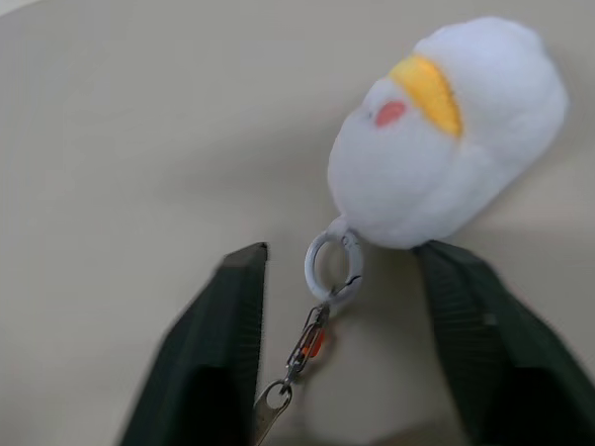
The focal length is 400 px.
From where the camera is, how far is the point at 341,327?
119mm

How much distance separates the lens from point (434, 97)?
0.097m

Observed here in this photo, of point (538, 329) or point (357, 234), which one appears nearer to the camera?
point (538, 329)

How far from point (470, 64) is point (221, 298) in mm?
79

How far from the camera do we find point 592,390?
2.55 inches

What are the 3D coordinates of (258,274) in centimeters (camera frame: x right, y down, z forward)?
(-0.9, 1.2, 9.0)

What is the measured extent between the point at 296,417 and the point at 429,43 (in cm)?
11.0

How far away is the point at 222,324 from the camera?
0.228 ft

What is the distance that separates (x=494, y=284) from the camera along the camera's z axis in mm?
76

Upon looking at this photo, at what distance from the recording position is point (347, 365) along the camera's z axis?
113 mm

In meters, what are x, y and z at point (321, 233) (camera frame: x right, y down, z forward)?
(0.008, 0.003, 0.130)

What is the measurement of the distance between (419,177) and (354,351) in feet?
0.173

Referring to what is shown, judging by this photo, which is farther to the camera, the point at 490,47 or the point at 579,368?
the point at 490,47

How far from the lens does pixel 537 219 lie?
0.358ft

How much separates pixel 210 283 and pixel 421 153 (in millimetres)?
58

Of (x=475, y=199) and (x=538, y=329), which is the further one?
(x=475, y=199)

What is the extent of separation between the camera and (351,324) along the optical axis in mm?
118

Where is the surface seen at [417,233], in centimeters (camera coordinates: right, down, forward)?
(3.1, 0.3, 10.3)

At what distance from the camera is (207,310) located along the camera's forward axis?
0.236 feet

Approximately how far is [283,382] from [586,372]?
0.247ft
